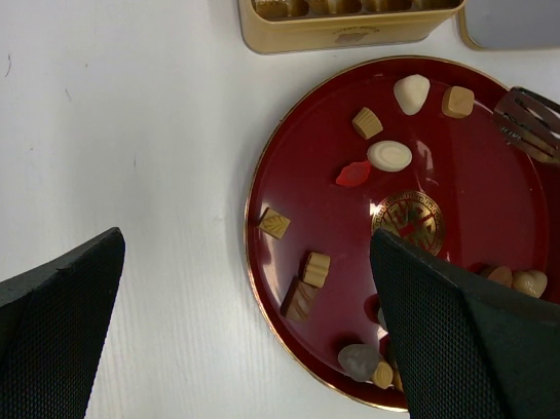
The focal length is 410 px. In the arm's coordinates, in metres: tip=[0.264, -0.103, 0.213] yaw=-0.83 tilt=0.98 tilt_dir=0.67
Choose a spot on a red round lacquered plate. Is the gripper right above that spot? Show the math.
Red round lacquered plate: at (491, 205)
Where the gripper would land: (225, 236)
Error right in the image ≈ 0.247 m
Error up in the image ≈ 0.026 m
Image right, in the arm's axes = (cos(yaw), sin(yaw)) = (cos(-0.83), sin(-0.83)) = (0.675, -0.738)
Image up, in the arm's axes = (-sin(yaw), cos(yaw)) = (0.738, 0.675)
Move = error right · image right + error up · image up = 0.247 · (0.675, -0.738) + 0.026 · (0.738, 0.675) = (0.186, -0.165) m
Goal = tip + move = (0.264, -0.103) + (0.186, -0.165) = (0.450, -0.268) m
Length of the move = √(0.186² + (-0.165)²) = 0.249 m
Lined up (within 0.02 m)? 0.249 ≥ 0.02, so no
